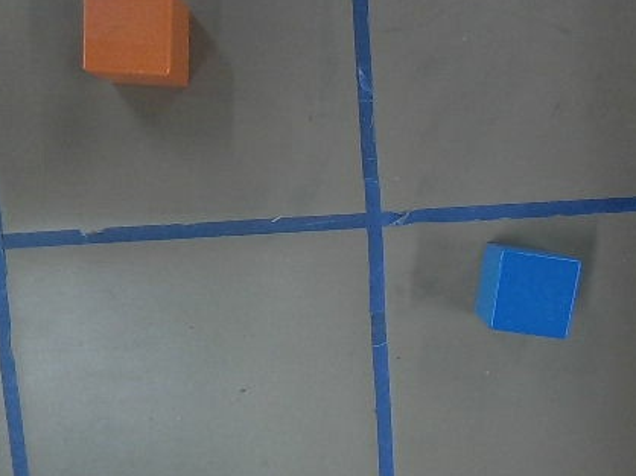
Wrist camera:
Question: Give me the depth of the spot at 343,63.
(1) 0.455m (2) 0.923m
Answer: (1) 0.455m

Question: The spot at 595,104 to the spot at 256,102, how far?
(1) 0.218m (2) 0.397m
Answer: (1) 0.218m

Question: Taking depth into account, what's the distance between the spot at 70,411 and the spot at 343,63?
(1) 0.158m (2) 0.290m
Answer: (2) 0.290m

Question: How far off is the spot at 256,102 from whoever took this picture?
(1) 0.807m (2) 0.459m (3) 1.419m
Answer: (2) 0.459m

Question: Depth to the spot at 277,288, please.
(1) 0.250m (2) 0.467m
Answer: (2) 0.467m

